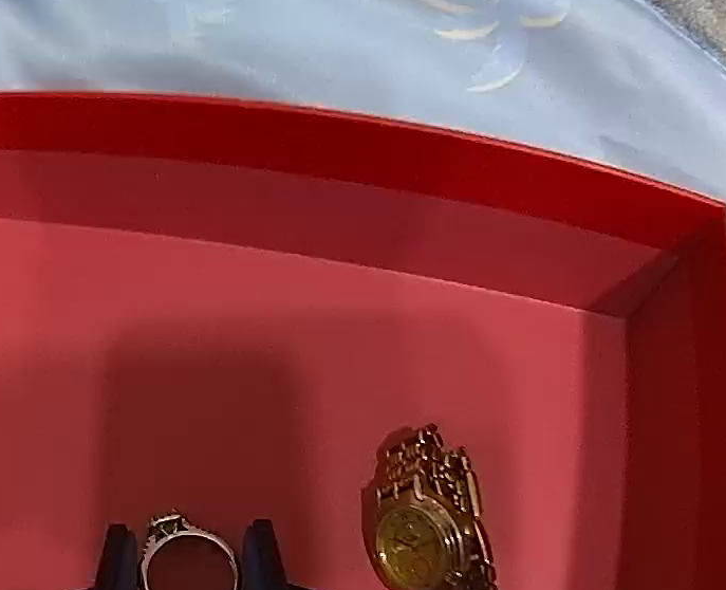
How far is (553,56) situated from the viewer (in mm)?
161

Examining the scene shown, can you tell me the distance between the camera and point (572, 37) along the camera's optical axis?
158 millimetres

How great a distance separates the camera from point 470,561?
0.380 ft

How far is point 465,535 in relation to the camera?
11.7cm

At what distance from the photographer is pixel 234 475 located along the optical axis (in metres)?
0.132

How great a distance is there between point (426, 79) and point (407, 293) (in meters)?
0.057

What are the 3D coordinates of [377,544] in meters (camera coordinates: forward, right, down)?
(0.124, 0.004, 0.049)

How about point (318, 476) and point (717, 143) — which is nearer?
point (318, 476)

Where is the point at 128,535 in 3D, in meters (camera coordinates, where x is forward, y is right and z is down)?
(0.103, -0.040, 0.042)

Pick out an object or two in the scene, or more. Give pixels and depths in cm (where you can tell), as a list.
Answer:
- gold watch (431, 552): 11.8 cm
- silver ring (188, 574)

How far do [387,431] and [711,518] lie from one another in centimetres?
7.1

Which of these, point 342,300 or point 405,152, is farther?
point 342,300

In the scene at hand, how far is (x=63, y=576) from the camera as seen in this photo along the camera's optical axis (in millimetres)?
117

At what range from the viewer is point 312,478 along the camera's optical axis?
13.3 centimetres

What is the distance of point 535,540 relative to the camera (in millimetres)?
130

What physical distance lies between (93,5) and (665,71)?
0.164 m

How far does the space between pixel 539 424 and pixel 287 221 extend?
0.072m
